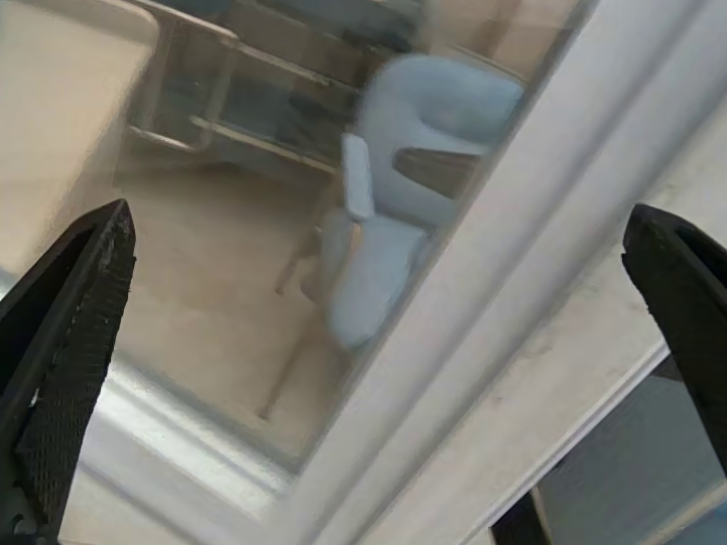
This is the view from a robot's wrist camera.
Report the depth value at the spot at (13, 411). [inches] Digits only.
2.9

Work out how far the spot at (21, 442) is from the spot at (568, 514). [inches] Digits only.
58.2

which is deeper the spot at (568, 514) or the spot at (21, 442)
spot at (568, 514)

